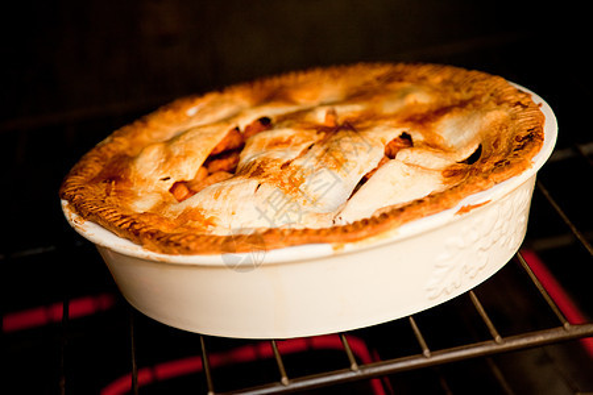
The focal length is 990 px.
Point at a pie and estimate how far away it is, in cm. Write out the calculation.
Pixel: (306, 158)
Endpoints: (61, 194), (543, 119)
Size in the image = √((543 - 61)² + (194 - 119)²) = 488 px
Physical size ≈ 27.7 cm
Distance = focal length × physical size / size in the image = 990 × 27.7 / 488 = 56.2 cm
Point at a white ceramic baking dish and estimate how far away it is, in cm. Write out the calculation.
Pixel: (327, 269)
Endpoints: (129, 300), (521, 237)
Size in the image = √((521 - 129)² + (300 - 237)²) = 397 px
Physical size ≈ 19.8 cm
Distance = focal length × physical size / size in the image = 990 × 19.8 / 397 = 49.4 cm
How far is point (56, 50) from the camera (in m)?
0.714
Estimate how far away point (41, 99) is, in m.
0.724
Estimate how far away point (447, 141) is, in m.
0.567
